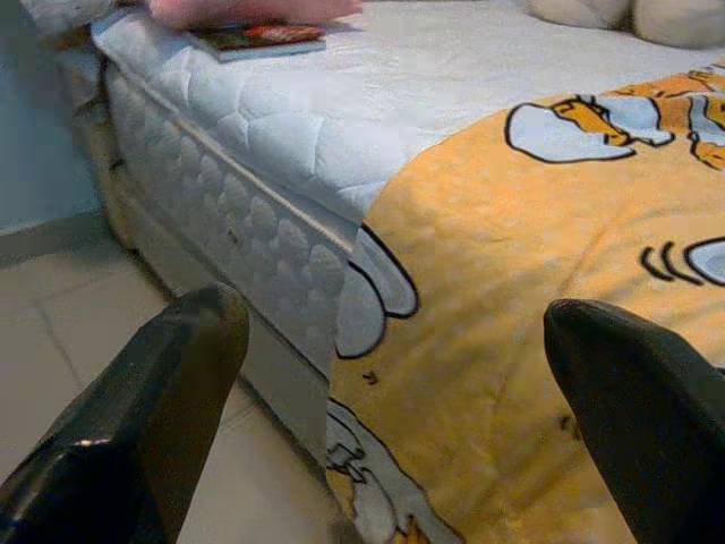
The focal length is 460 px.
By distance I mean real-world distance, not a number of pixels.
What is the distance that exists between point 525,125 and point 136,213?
2.749 feet

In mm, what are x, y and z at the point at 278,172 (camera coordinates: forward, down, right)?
(548, -115, -100)

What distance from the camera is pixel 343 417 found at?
53.4 cm

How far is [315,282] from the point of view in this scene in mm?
532

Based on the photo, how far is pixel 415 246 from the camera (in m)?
0.415

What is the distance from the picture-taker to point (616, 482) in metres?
0.080

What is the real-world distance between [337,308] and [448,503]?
0.732 ft

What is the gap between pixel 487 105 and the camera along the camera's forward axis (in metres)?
0.612

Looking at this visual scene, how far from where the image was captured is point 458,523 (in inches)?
16.34

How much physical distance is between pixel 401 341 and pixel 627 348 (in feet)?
1.173

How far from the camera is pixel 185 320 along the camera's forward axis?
77 millimetres

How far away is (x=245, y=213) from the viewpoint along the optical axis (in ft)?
1.995

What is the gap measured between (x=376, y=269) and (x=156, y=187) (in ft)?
1.893

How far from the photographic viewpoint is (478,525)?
1.282 feet

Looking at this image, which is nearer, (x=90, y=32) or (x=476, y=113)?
(x=476, y=113)

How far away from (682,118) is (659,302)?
0.413m

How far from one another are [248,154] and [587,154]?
1.283 feet

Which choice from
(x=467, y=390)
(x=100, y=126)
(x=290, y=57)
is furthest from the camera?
(x=100, y=126)

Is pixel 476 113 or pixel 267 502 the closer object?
pixel 476 113

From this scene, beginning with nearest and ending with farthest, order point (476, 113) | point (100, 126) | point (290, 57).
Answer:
1. point (476, 113)
2. point (290, 57)
3. point (100, 126)

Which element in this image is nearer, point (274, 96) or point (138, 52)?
point (274, 96)

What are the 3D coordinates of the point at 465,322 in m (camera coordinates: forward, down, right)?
(0.379, 0.043, 0.084)

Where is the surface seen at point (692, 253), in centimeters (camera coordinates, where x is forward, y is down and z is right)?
(32.0, -1.2, 23.0)
